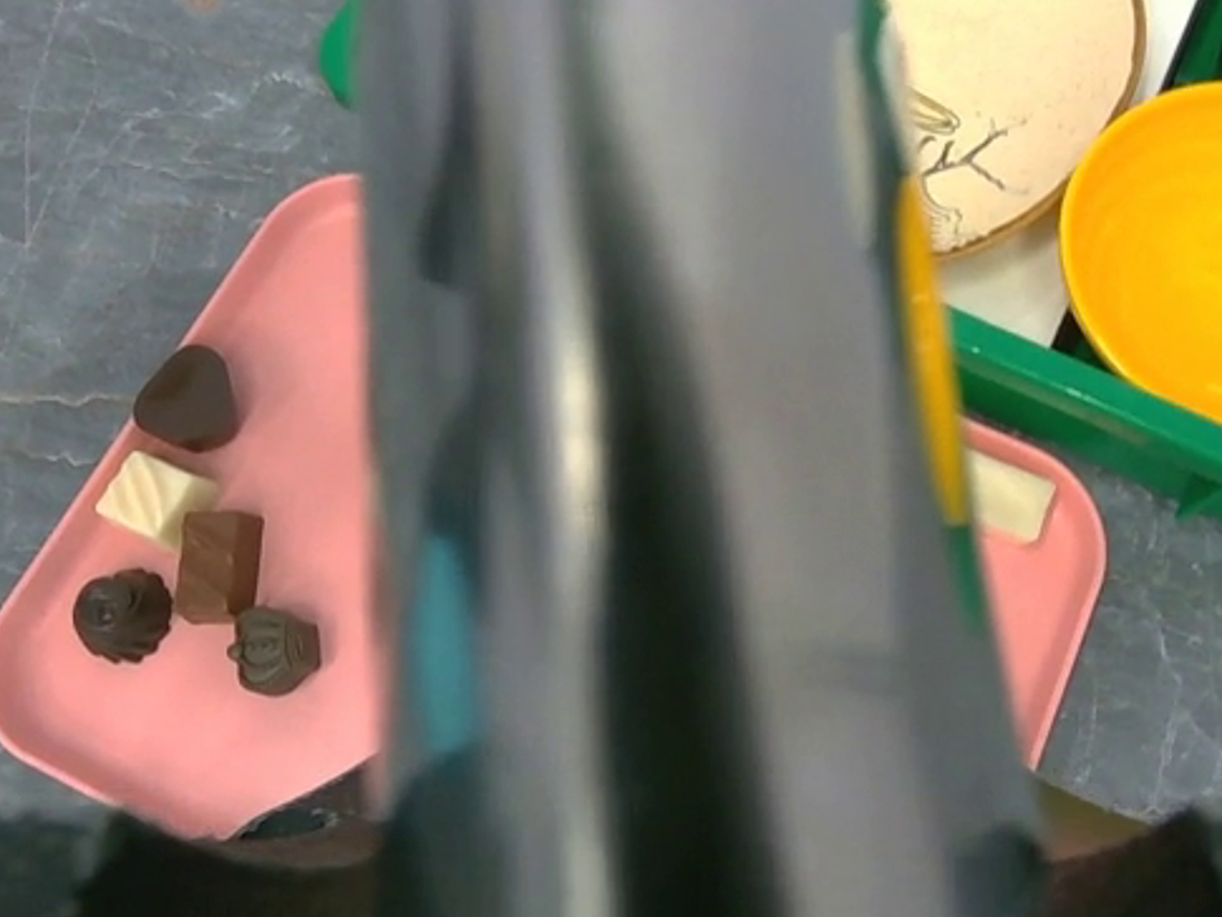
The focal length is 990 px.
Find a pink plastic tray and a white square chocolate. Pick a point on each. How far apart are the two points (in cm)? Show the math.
Pink plastic tray: at (162, 739), depth ~ 30.1 cm
White square chocolate: at (149, 495), depth ~ 30.9 cm
Gap in the image plane ~ 7.6 cm
Depth gap = 30.9 - 30.1 = 0.8 cm
Distance = sqrt(gap in the image plane**2 + depth gap**2) = sqrt(7.6**2 + 0.8**2) = 7.6 cm
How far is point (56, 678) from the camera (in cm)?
30.7
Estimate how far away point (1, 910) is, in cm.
3.2
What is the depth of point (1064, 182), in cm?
32.0
